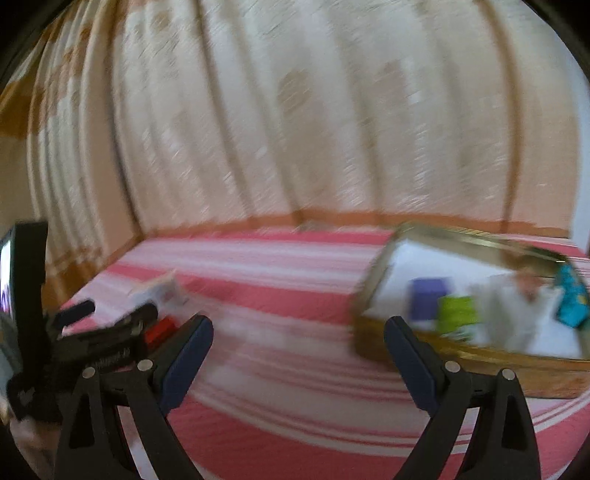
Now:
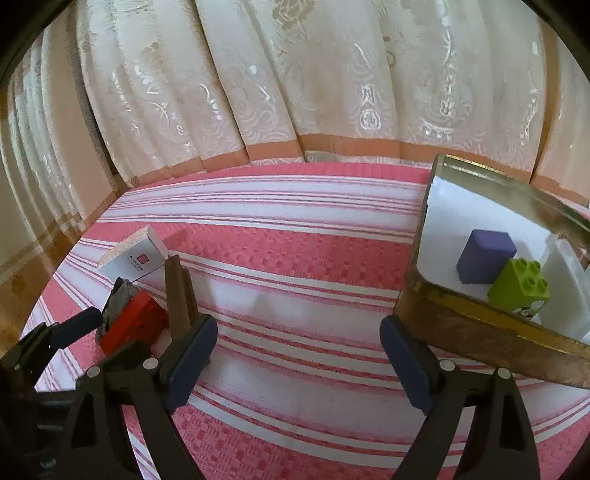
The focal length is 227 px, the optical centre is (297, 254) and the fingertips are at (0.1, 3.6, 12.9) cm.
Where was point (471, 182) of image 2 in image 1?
[429, 242]
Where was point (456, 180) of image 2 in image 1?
[417, 241]
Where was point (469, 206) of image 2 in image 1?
[424, 260]
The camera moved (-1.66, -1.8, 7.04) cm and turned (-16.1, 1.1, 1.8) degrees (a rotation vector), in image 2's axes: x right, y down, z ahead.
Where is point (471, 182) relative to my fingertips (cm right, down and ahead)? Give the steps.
In image 1: (429, 242)
Lens distortion: too large to triangulate
Depth ≈ 19.6 cm
Right of the camera ≈ 20.1 cm
Down from the camera ≈ -8.3 cm
From the fingertips = (right, down, depth) - fingertips = (20.1, -8.3, 19.6) - (0.1, 3.6, 12.9) = (20.0, -11.9, 6.7) cm
Would the fingertips close on that exact spot? no
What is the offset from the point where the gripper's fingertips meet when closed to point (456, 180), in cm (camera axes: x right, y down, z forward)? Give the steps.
In image 1: (417, 241)
Lens distortion: too large to triangulate
Depth ≈ 20.7 cm
Right of the camera ≈ 18.6 cm
Down from the camera ≈ -8.6 cm
From the fingertips = (right, down, depth) - fingertips = (18.6, -8.6, 20.7) - (0.1, 3.6, 12.9) = (18.5, -12.2, 7.8) cm
Would the fingertips close on that exact spot? no
